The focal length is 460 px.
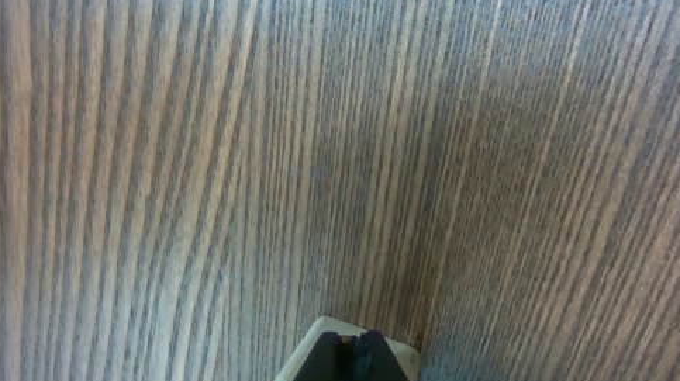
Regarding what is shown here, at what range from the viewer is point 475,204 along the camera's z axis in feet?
0.34

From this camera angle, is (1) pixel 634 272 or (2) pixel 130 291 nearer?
(1) pixel 634 272

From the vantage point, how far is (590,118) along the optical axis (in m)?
0.09

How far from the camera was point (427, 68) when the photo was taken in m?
0.10

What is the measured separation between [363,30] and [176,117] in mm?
56

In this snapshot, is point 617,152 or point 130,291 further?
point 130,291

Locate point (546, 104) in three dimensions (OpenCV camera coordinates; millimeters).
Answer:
(43, -18, 94)

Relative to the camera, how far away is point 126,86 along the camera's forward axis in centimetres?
12.7

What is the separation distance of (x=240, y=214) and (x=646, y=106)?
0.324ft

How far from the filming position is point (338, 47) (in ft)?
0.35

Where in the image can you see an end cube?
(392, 353)

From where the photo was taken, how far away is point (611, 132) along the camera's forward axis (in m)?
0.09

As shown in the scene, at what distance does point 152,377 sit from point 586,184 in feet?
0.47

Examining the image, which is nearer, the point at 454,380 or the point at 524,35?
the point at 524,35

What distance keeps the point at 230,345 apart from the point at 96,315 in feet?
0.17

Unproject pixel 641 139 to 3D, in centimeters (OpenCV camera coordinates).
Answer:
(6.1, -1.0, 9.0)

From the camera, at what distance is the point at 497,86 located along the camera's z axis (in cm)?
9.7

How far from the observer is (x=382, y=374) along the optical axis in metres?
0.07
